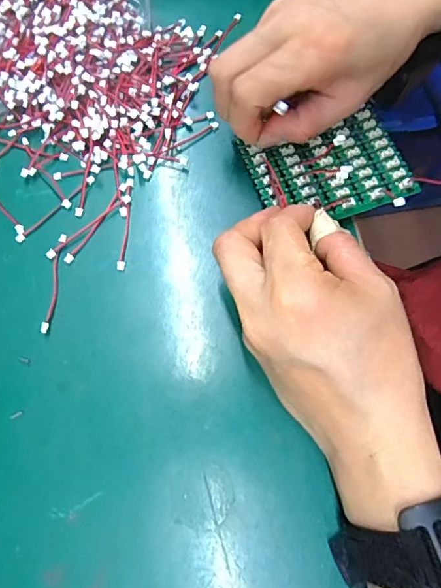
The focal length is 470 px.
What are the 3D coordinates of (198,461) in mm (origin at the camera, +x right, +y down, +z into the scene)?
(-11, 82, 244)

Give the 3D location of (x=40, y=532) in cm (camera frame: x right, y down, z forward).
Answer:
(-8.5, 11.0, 23.2)

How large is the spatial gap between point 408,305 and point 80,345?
0.849 ft

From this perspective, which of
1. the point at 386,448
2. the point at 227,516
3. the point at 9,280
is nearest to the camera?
the point at 386,448

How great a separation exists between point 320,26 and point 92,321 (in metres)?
0.19

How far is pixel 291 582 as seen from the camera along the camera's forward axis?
0.23 metres

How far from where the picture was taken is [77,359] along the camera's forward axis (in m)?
0.25

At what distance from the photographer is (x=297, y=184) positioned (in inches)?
10.58

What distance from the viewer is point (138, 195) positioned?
0.28m

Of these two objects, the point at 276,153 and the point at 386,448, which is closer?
the point at 386,448

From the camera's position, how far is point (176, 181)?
0.934 ft

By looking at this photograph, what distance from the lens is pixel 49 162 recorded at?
0.933ft

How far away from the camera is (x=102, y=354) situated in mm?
255

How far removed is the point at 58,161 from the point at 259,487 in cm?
21.7

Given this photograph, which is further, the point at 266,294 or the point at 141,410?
the point at 141,410

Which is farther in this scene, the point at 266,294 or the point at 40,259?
the point at 40,259

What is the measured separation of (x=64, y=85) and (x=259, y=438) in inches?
9.17

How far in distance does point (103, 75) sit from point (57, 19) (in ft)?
0.14

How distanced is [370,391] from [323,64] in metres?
0.15

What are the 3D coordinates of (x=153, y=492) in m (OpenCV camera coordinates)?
(-0.033, 0.095, 0.239)

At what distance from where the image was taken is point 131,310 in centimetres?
26.1

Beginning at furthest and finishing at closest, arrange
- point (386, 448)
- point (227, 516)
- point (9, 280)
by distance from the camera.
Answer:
point (9, 280)
point (227, 516)
point (386, 448)

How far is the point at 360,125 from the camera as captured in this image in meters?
0.28
